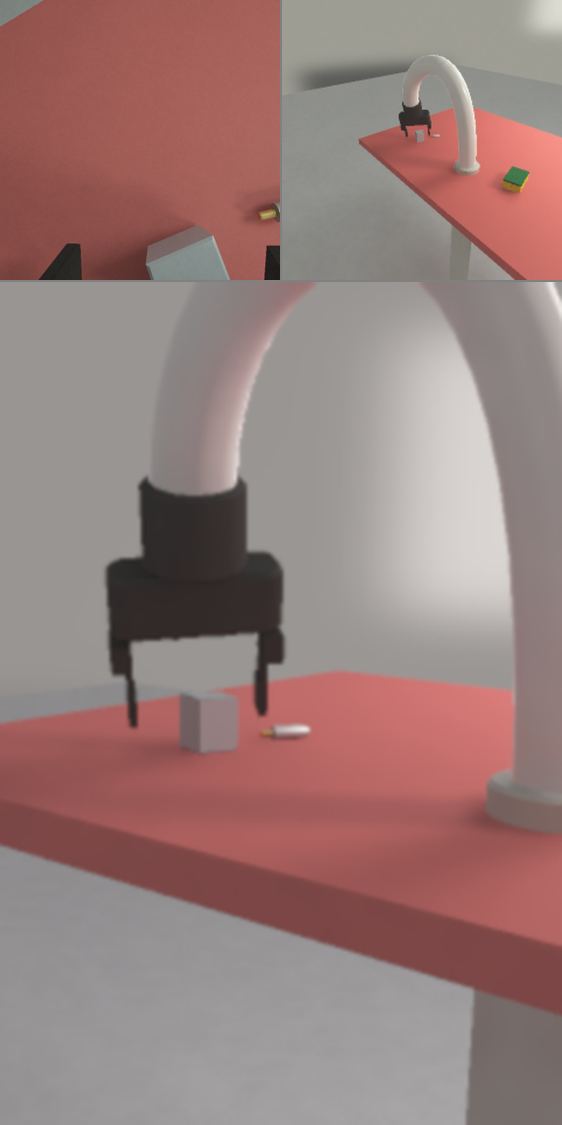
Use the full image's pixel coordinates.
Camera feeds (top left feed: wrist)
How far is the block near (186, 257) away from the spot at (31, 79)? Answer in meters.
0.15m
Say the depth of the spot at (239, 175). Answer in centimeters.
16cm
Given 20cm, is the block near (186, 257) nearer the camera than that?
yes
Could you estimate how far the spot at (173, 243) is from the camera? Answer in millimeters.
131mm
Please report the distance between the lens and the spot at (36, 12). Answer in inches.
7in
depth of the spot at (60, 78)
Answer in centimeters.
18cm
